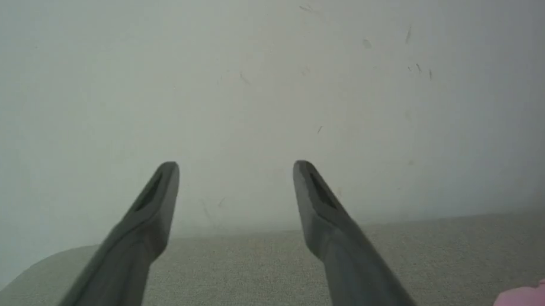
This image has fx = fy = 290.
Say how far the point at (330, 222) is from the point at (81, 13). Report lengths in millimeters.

551 mm.

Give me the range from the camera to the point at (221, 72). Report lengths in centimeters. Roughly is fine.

48 cm.

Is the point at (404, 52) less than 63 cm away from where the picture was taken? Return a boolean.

True

